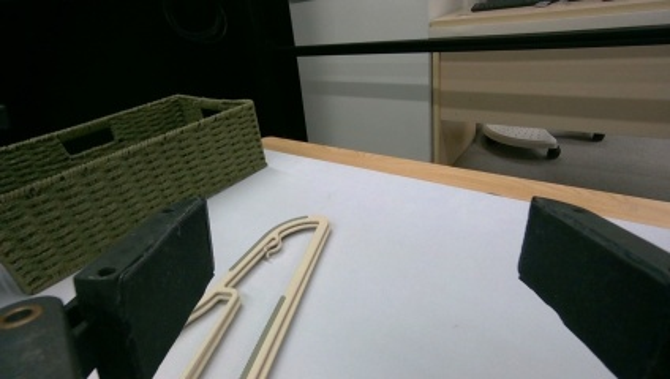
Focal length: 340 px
farther item, the spot at column 427, row 18 vs the spot at column 57, row 206 = spot at column 427, row 18
the basket near column 119, row 172 distance to camera (meters) = 0.44
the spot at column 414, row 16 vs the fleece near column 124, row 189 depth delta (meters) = Not found
